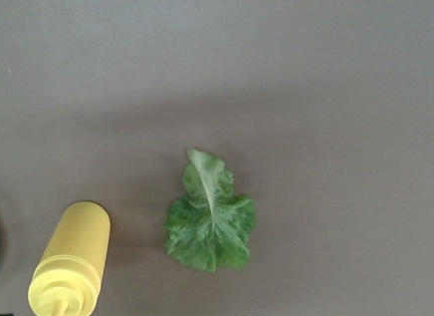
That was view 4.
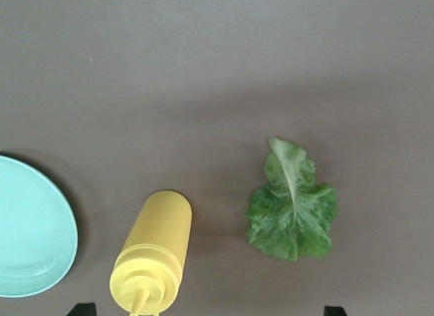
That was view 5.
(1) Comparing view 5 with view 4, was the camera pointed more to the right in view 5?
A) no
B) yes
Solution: A) no
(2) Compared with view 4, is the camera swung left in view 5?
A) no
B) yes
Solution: B) yes
